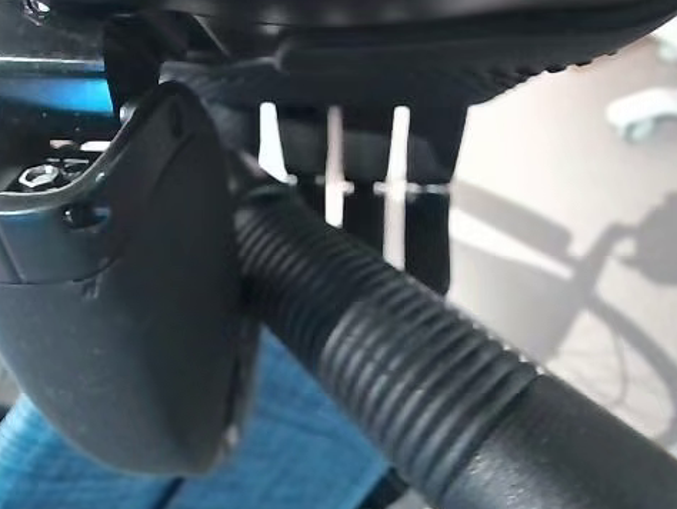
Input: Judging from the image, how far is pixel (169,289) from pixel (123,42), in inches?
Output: 1.4
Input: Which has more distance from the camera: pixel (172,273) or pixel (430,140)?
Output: pixel (430,140)
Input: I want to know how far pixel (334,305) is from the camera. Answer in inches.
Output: 3.5
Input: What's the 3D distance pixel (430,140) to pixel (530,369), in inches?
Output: 2.6
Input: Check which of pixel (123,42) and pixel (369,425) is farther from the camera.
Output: pixel (369,425)
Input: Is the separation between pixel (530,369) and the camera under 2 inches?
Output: no
